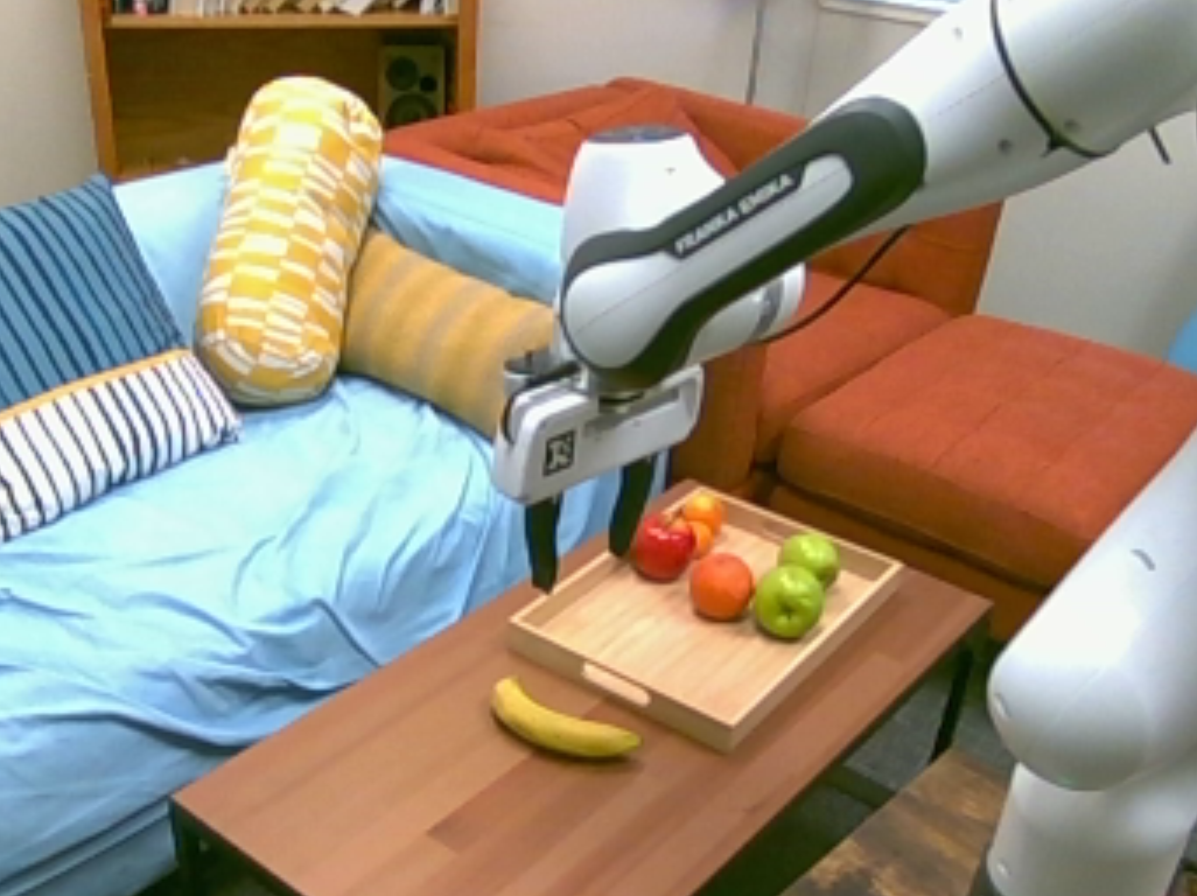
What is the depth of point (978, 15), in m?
0.703
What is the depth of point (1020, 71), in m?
0.689
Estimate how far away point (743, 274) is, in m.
0.791
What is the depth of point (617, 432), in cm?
105.3
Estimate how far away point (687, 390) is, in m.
1.087
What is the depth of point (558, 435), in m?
1.011
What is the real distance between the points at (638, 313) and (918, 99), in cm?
19.3
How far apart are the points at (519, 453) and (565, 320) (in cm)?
13.9
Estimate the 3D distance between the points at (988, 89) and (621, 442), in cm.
40.8
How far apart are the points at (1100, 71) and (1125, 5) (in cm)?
3.1
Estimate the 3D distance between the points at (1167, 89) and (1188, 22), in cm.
3.9
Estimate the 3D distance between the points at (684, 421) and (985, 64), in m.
0.431
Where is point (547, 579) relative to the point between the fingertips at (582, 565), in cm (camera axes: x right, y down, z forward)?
-3.1, 1.3, -3.8
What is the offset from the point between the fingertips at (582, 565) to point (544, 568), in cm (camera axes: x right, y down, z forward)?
-3.4, 0.5, -4.2
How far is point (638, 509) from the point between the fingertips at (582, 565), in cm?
6.4
